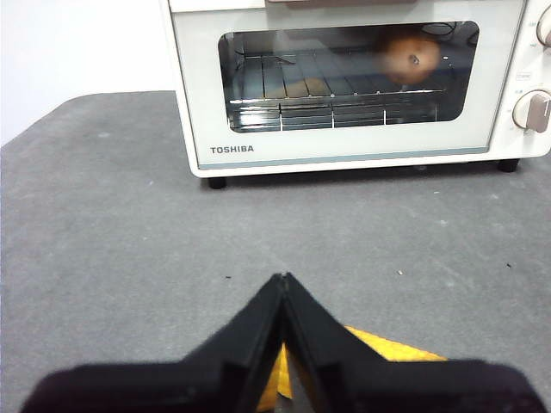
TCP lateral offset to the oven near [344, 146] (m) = right 0.061
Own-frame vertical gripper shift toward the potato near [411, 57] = up
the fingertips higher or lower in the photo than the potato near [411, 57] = lower
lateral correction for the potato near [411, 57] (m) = right 0.112
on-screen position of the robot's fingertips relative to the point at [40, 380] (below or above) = above
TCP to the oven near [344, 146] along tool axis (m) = 0.277
